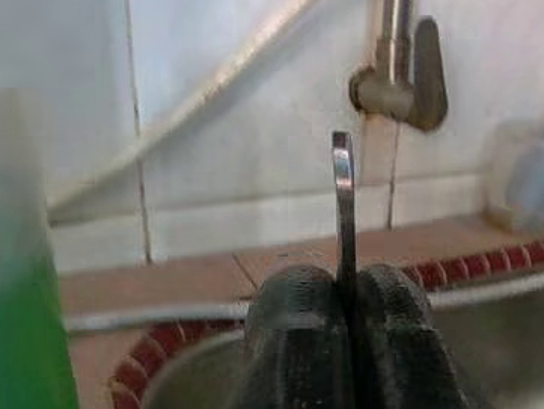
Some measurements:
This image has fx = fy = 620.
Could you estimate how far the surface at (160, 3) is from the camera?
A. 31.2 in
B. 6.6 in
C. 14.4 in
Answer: C
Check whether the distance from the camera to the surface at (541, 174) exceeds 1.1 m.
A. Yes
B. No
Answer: B
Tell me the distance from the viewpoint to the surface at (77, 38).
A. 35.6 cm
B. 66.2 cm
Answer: A
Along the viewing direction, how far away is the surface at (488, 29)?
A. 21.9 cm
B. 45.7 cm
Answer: B
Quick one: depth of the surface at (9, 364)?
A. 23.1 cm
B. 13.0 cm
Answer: B
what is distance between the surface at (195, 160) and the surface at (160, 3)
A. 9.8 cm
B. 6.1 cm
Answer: A
